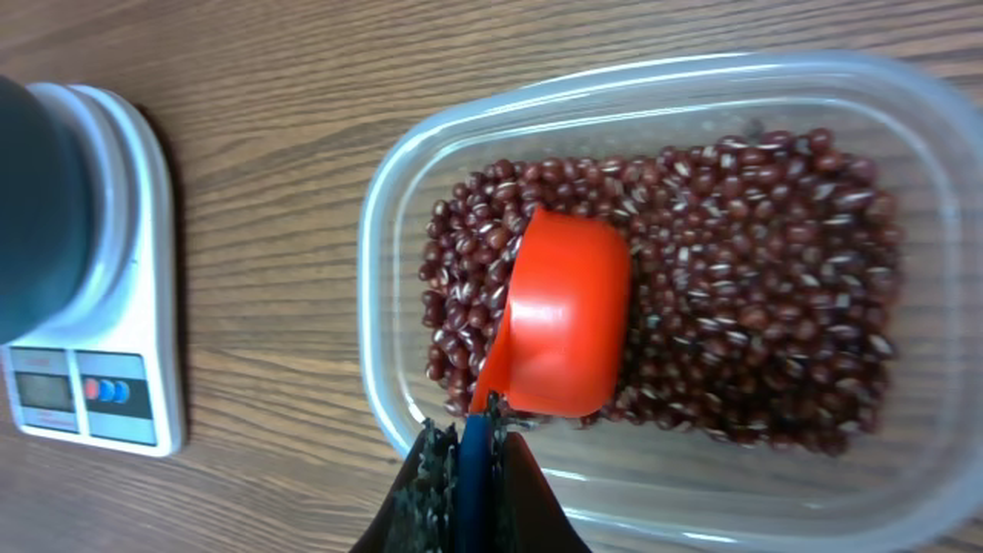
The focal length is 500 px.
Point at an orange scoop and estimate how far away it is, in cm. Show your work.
Pixel: (555, 355)
Edge pixels: (538, 412), (588, 220)
Span in pixels = sqrt((588 - 538)^2 + (412 - 220)^2) = 198 px
True span: about 5.6 cm
Distance from the camera = focal length * true span / span in pixels = 500 * 5.6 / 198 = 14.1 cm
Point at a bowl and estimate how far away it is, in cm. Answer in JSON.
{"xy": [650, 484], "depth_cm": 19.4}
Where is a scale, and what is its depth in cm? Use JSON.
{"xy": [89, 369], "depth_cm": 30.0}
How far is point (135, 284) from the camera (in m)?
0.277
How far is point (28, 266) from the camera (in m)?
0.233
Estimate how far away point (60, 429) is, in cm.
32.1
